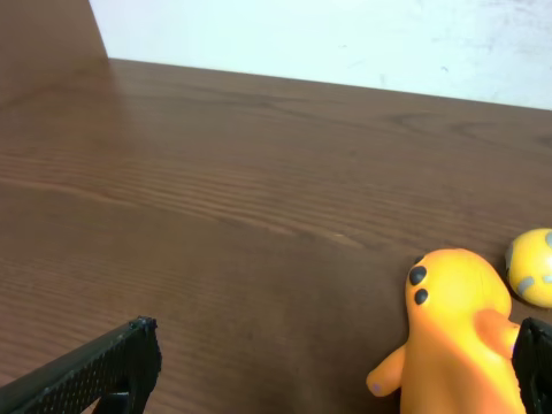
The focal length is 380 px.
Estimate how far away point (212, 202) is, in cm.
36.8
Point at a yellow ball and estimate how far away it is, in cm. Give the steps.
Position in the image: (547, 257)
Edges: (549, 229), (549, 307)
Span in pixels = 307 - 229 = 78 px
Real span ≈ 5.6 cm
Distance from the camera = focal length * real span / span in pixels = 380 * 5.6 / 78 = 27.3 cm
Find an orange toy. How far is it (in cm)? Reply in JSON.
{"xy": [450, 368], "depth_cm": 18.8}
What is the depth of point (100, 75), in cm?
60.9
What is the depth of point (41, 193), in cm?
37.0
